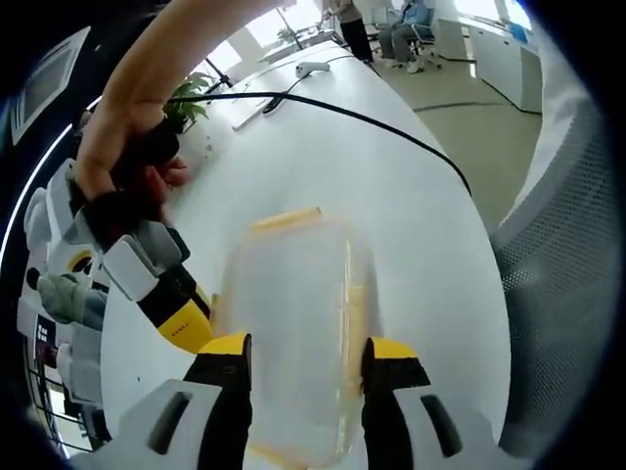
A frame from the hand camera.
Q: Of pixel (474, 167) and pixel (389, 120), which is a longer way from the camera?
A: Pixel (474, 167).
Q: Of pixel (301, 174) and pixel (352, 174), which is a longer way from the camera?
A: Pixel (301, 174).
Q: Of pixel (350, 200) and pixel (310, 408), which is a longer way from the camera?
A: Pixel (350, 200).
Q: what depth is pixel (486, 223) at
Report lengths in centimeters. A rough figure will do. Write numbers in words.
A: Eighty centimetres.
Q: Report the point-to-point distance between pixel (474, 167) and pixel (301, 174). Report lengths in centimeters. A rough figure will do. Write numbers in words.
A: One hundred twenty-nine centimetres.
Q: Measure pixel (389, 120) to pixel (350, 200), straight line. Report lengths in centimeters. A rough figure will do. Write numbers in words.
A: Seventeen centimetres.
